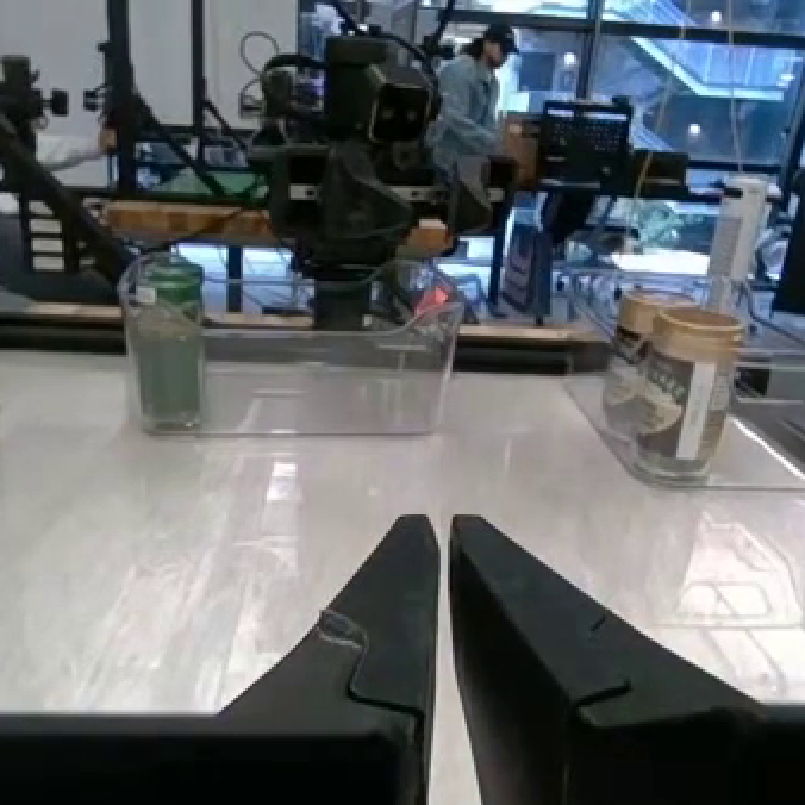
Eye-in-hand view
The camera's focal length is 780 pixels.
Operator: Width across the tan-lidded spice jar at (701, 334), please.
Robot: 2.3 inches
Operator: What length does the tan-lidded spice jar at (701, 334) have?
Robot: 4.7 inches
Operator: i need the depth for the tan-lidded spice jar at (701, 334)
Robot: 20.1 inches
